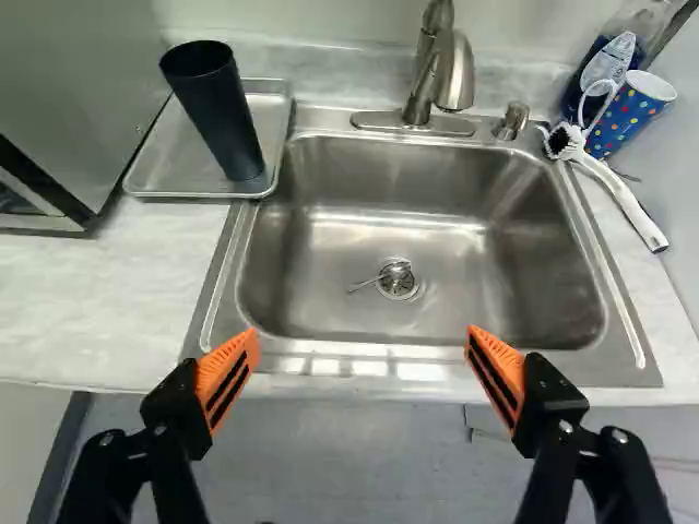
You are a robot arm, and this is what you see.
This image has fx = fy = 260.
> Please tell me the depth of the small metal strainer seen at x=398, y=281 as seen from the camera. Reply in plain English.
Somewhere near 24.3 inches.
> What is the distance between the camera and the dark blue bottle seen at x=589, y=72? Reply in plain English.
Its depth is about 18.6 inches.
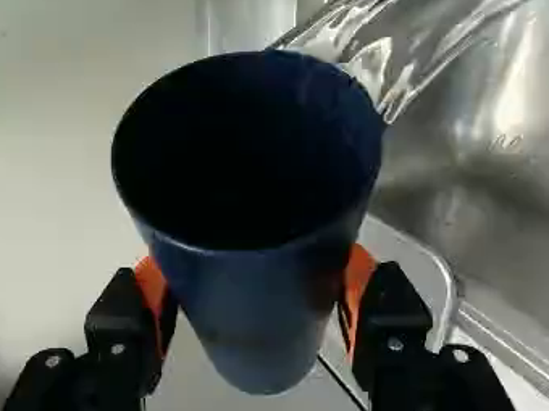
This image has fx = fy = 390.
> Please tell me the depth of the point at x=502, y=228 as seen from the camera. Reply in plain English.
Somewhere near 15.1 inches.
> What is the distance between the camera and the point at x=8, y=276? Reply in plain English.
Its depth is about 18.4 inches.
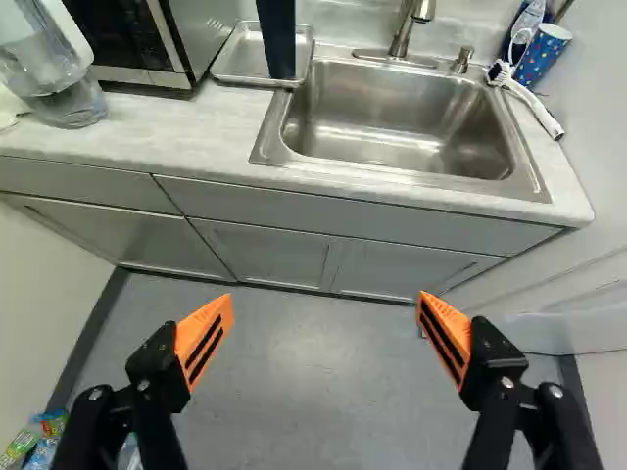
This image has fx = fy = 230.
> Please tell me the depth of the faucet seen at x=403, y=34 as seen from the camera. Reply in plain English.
Somewhere near 24.2 inches.
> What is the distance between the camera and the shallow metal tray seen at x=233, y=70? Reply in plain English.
Its depth is about 22.7 inches.
